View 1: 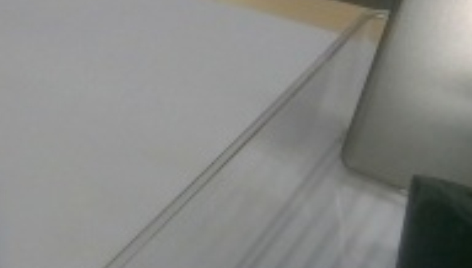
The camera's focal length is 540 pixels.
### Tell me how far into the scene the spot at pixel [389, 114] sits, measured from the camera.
Approximately 28.1 cm

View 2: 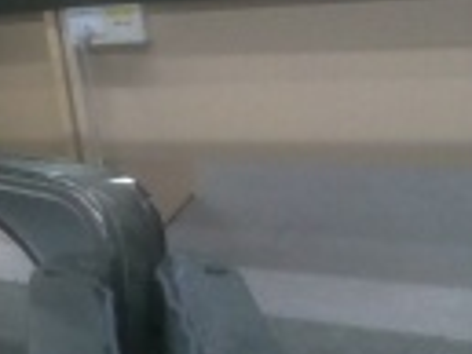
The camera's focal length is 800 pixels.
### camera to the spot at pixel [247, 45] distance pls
Approximately 165.1 cm

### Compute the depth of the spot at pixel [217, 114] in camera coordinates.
Approximately 173.1 cm

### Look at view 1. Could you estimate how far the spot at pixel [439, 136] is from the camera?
Approximately 27.4 cm

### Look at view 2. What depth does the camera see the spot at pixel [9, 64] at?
Approximately 179.0 cm

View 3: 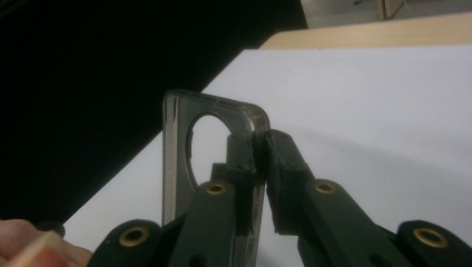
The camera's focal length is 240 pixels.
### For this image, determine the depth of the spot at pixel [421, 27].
Approximately 33.6 cm

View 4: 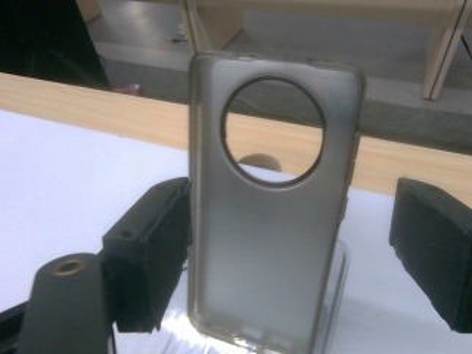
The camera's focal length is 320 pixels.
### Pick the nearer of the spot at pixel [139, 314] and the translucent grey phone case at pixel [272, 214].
The spot at pixel [139, 314]

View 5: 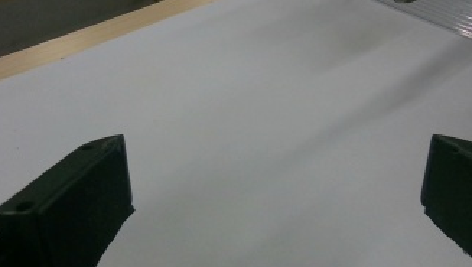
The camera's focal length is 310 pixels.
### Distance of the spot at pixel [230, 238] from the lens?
Approximately 19.7 cm

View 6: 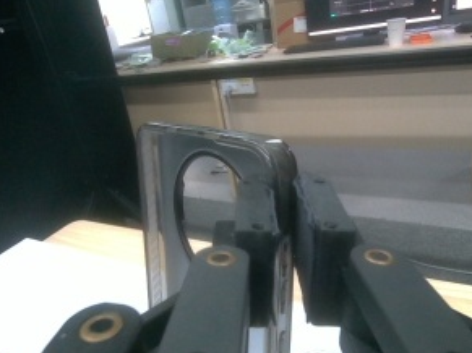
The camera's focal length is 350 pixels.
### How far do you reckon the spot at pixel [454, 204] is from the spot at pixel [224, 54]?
Approximately 139.6 cm

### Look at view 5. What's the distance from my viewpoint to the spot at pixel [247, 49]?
Approximately 34.1 cm

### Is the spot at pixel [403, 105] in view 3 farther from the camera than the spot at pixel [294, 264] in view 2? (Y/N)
N

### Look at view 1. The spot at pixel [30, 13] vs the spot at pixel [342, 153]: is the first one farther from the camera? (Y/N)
Y

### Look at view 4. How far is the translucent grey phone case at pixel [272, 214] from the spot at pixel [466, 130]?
Approximately 148.4 cm

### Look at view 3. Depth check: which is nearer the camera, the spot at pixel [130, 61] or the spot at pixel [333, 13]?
The spot at pixel [130, 61]

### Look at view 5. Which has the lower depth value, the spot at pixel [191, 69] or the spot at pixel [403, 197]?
The spot at pixel [403, 197]

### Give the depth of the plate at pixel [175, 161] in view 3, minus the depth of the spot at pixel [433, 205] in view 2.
-208.5 cm

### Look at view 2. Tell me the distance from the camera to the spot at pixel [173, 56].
Approximately 169.7 cm

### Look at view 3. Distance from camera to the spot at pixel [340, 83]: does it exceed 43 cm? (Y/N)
N

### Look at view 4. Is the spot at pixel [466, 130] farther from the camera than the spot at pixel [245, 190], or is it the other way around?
The spot at pixel [466, 130]

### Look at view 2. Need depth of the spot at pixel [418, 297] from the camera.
Approximately 183.7 cm

